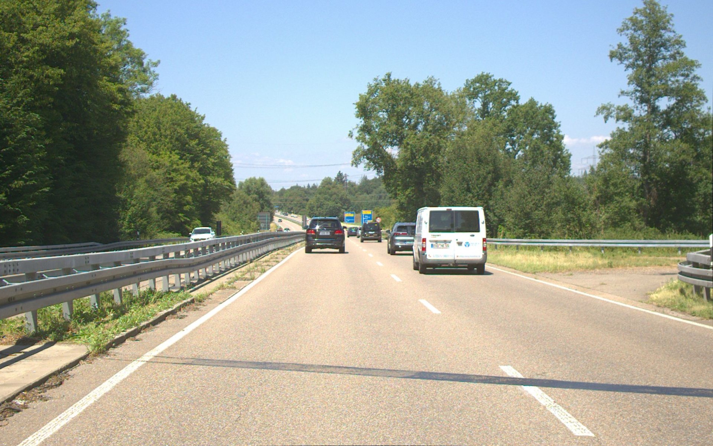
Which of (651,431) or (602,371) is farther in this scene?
(602,371)

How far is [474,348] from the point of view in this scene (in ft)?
49.4

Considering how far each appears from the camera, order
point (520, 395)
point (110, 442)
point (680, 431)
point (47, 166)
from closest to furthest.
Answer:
point (110, 442) < point (680, 431) < point (520, 395) < point (47, 166)

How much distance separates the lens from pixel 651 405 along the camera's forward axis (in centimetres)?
1039

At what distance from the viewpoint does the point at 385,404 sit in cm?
1034

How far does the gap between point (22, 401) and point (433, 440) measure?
3413 millimetres

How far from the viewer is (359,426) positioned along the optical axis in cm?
919

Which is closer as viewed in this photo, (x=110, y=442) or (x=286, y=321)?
(x=110, y=442)

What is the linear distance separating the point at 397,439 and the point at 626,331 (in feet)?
31.7

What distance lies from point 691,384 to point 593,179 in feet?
213

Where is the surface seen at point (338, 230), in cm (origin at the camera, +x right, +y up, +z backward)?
(-73, -54, -5976)

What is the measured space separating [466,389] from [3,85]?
171 feet

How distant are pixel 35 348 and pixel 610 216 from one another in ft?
209

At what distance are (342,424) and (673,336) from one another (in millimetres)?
8761

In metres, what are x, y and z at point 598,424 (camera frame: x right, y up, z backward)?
(1.80, -1.50, -9.35)

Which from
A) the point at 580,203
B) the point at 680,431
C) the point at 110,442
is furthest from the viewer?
the point at 580,203

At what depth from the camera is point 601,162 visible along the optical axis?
2918 inches

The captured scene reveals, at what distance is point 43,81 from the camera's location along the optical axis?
6264cm

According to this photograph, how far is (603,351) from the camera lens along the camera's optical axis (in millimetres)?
14851

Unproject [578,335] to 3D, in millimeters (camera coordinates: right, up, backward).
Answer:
(2988, -1553, -16993)

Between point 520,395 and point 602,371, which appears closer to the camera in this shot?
point 520,395

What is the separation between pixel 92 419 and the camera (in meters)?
9.54

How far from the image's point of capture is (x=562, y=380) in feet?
39.4
